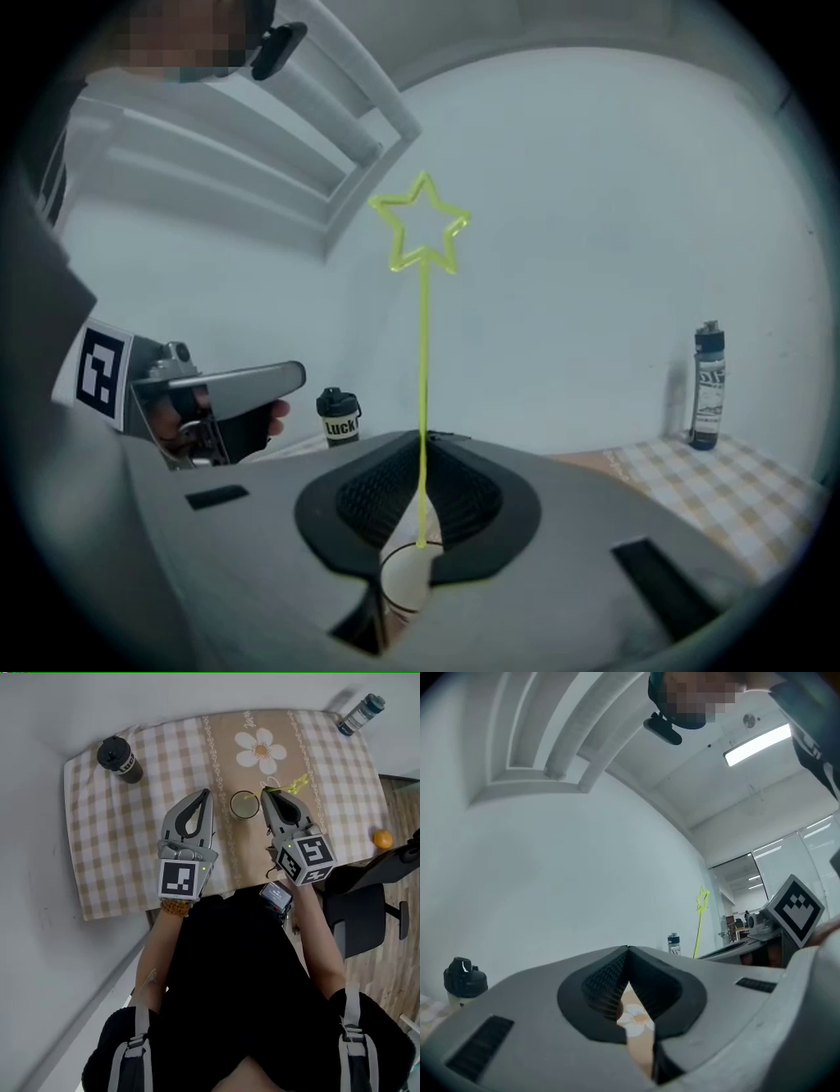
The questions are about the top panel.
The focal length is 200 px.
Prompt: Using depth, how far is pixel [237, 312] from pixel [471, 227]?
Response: Roughly 740 millimeters.

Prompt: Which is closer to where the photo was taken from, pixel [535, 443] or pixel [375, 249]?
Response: Pixel [535, 443].

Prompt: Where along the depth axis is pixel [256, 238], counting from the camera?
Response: Roughly 543 millimeters.

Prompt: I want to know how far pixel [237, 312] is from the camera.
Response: Roughly 487 millimeters.

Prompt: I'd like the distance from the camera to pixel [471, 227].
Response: Roughly 498 millimeters.

